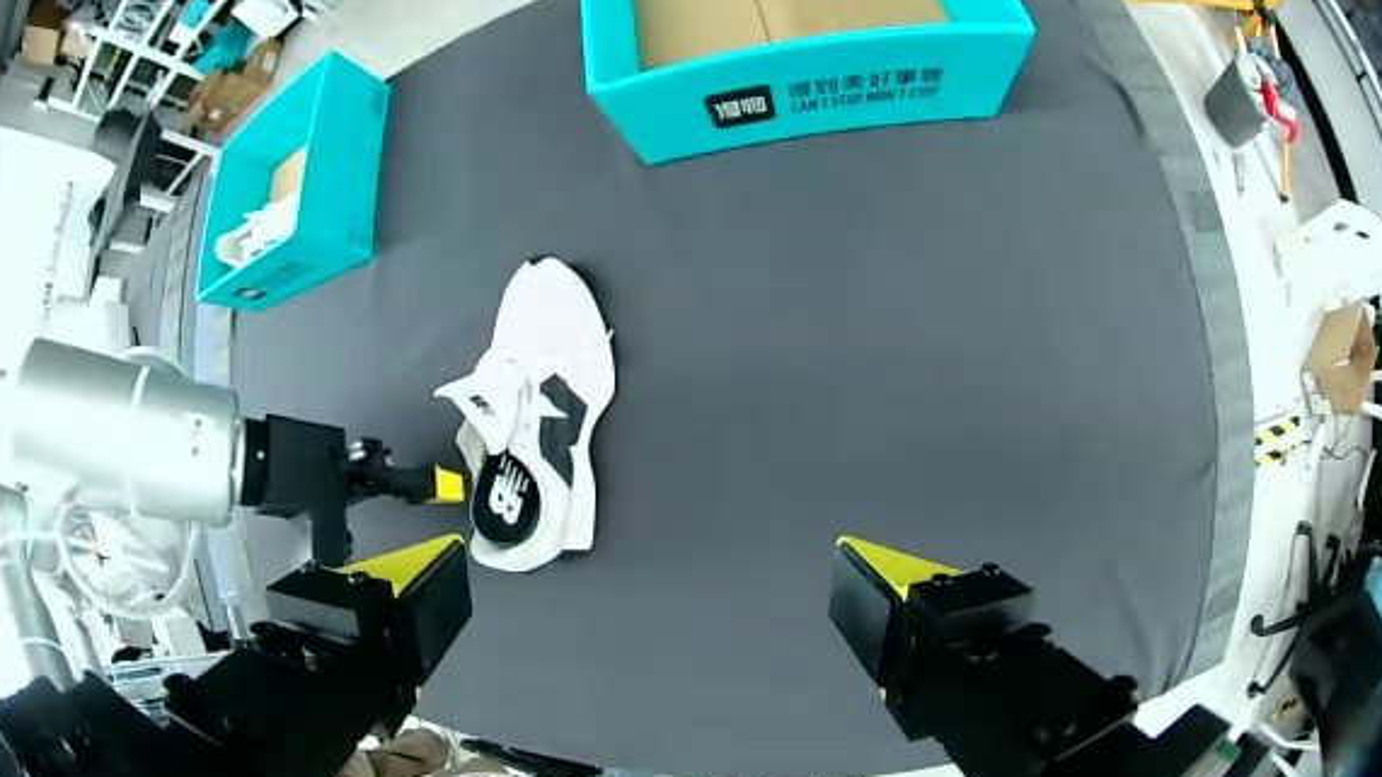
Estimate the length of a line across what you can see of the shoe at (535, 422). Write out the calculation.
Real size ≈ 25.1 cm
Opposite edges: (506, 286), (563, 549)
Size in the image = √((563 − 506)² + (549 − 286)²) = 269 px
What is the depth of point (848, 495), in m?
0.407
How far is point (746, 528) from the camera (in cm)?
43.2
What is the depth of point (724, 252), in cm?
45.8
